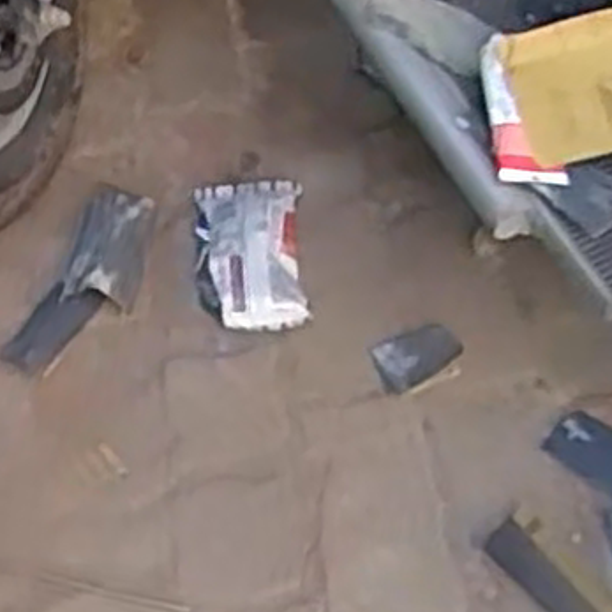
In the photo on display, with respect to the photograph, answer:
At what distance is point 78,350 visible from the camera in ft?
3.964

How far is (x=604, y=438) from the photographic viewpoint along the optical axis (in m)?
1.135

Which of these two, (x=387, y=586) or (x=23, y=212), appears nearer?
(x=387, y=586)

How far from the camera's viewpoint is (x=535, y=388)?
3.823 ft

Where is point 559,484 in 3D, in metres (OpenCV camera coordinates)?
(0.219, 0.153, 1.114)

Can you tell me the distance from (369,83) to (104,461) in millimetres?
489

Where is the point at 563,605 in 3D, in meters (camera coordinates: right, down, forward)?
(0.210, 0.244, 1.057)

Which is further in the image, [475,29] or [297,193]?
[297,193]

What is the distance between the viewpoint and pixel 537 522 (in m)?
1.089

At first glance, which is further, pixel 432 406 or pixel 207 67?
pixel 207 67

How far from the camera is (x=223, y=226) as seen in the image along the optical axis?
4.097 feet

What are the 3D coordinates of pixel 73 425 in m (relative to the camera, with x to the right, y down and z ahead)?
(-0.215, 0.110, 1.168)

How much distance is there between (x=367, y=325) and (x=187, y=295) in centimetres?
17.7

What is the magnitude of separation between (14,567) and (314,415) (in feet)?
0.967

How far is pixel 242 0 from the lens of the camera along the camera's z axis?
1.461 m

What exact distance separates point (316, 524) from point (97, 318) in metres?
0.296

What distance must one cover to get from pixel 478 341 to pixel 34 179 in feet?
1.537

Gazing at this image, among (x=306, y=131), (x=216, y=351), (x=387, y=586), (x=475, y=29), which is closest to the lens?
(x=475, y=29)

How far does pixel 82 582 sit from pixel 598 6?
628 millimetres

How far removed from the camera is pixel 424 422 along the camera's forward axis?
3.798ft

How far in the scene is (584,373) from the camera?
116.9 centimetres

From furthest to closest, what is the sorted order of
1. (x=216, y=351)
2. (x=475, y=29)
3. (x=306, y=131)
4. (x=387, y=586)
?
(x=306, y=131) > (x=216, y=351) > (x=387, y=586) > (x=475, y=29)

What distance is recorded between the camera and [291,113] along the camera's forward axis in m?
1.352
